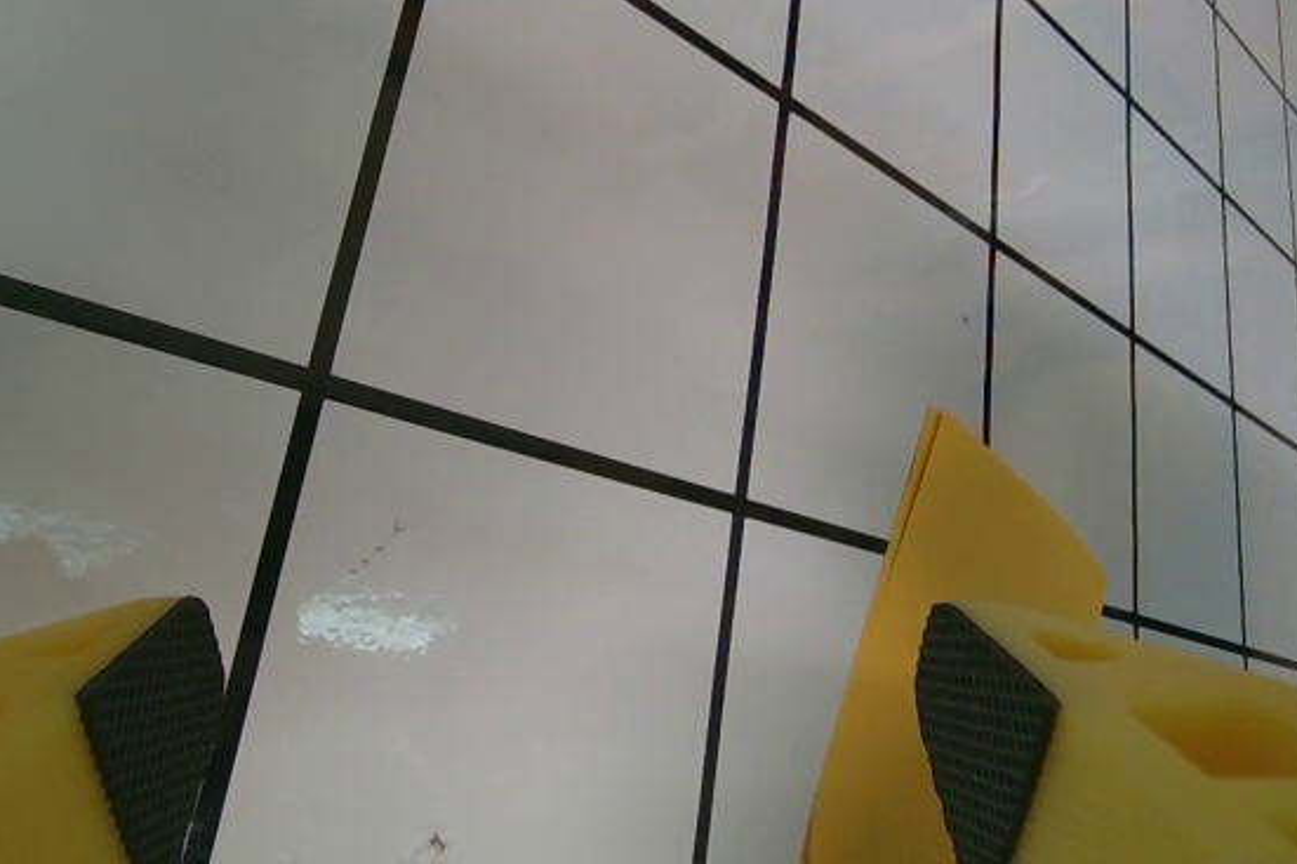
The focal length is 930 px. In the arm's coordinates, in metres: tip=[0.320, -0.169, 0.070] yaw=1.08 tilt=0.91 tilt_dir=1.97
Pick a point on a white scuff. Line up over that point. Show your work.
White scuff: at (363, 622)
Spot straight below the gripper: (310, 593)
Gap right in the picture ≈ 0.009 m
Gap up in the picture ≈ -0.004 m
Picture right, in the arm's axes = (cos(yaw), sin(yaw)) = (cos(1.08), sin(1.08)) = (0.471, 0.882)
Picture up, in the arm's axes = (-sin(yaw), cos(yaw)) = (-0.882, 0.471)
Move = gap right · picture right + gap up · picture up = 0.009 · (0.471, 0.882) + (-0.004) · (-0.882, 0.471) = (0.008, 0.006) m
New position = tip + move = (0.320, -0.169) + (0.008, 0.006) = (0.328, -0.163) m
Length of the move = √(0.008² + 0.006²) = 0.010 m
Lined up before the move (within 0.02 m)? 0.010 < 0.02, so yes
